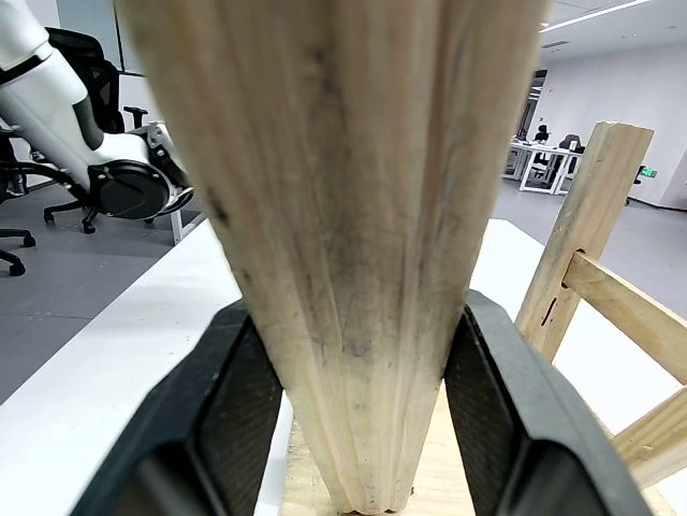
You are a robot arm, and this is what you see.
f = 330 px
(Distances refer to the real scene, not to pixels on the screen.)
what is distance between pixel x=400, y=382 and pixel x=165, y=177
=> 353 millimeters
Judge whether pixel x=400, y=382 lies more than 30 millimeters away from the camera.
=> Yes
Along the viewing direction, how far away is pixel x=17, y=81?
=> 250 millimeters
Need depth of pixel x=597, y=169 from the camera.
=> 203 millimeters
Find the difference in distance from the camera, pixel x=165, y=177 versus pixel x=603, y=306.
=> 132 millimeters
how far away is pixel x=264, y=405 from pixel x=603, y=306
=> 220 millimeters
Would you say pixel x=455, y=344 lies more than 47 millimeters from where the camera is?
=> Yes
What's the range from the camera to pixel x=264, y=405?
=> 72 millimeters
